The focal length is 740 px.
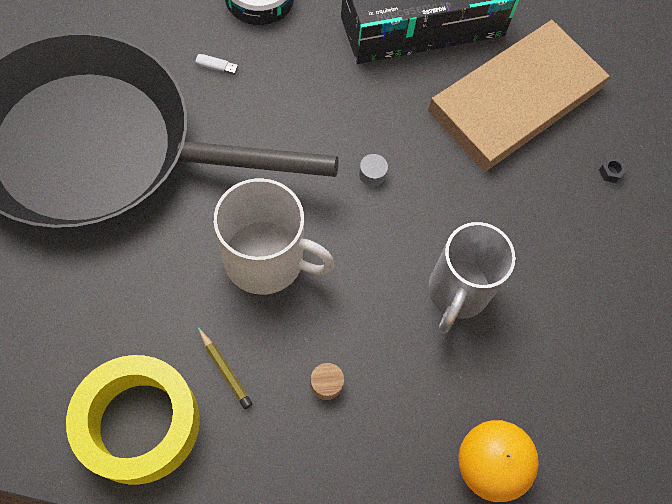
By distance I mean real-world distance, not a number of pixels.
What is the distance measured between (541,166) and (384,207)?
197 millimetres

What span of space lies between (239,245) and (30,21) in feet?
1.271

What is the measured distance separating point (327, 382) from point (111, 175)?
0.333 meters

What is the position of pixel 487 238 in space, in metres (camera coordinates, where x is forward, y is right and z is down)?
(0.741, 0.153, -0.014)

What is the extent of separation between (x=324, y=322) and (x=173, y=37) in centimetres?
40.1

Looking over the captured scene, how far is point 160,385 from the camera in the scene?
71.4cm

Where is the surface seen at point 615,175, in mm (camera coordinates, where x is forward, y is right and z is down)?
(848, 326, -89)

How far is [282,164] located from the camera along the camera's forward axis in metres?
0.776

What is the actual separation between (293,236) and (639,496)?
0.445 meters

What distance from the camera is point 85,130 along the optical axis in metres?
0.844

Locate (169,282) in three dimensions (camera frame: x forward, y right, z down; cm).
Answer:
(78.6, -17.5, 3.2)

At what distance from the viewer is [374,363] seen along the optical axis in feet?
2.505

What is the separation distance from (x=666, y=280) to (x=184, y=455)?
0.551 m

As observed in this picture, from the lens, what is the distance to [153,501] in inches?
27.70

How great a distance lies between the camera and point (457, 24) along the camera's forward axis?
882 mm

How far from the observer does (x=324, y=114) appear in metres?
0.874

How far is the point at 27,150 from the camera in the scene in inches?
32.73

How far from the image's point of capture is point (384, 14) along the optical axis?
2.783ft
